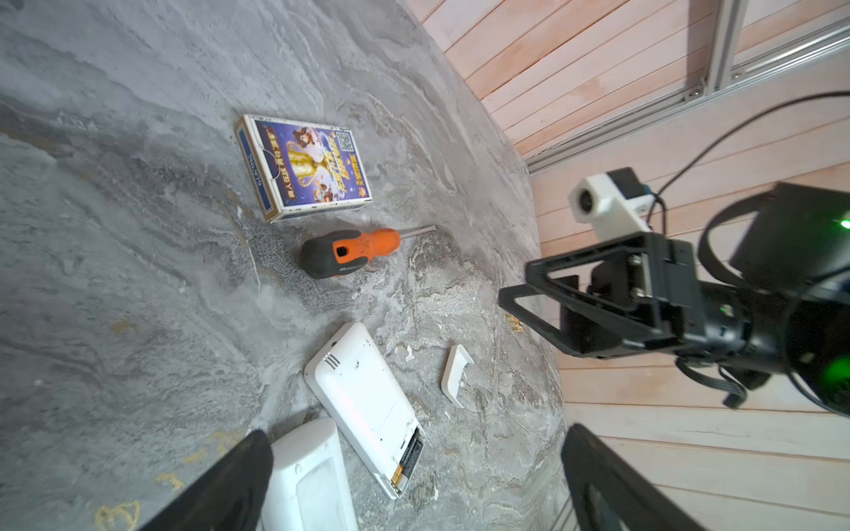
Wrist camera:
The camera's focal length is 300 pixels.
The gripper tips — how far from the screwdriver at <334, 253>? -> 134 mm from the fingertips.
